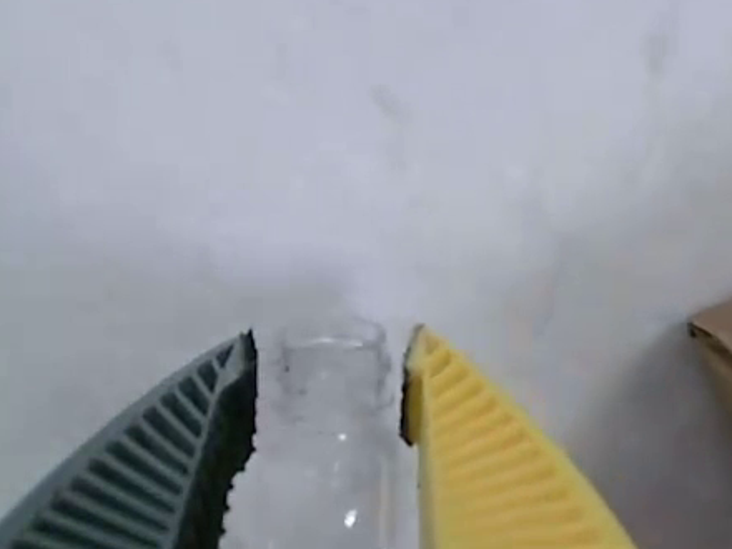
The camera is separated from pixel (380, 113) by 0.138 m.
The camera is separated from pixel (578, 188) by 0.140 m.
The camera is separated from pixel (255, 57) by 0.137 m.
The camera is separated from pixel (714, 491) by 0.153 m.
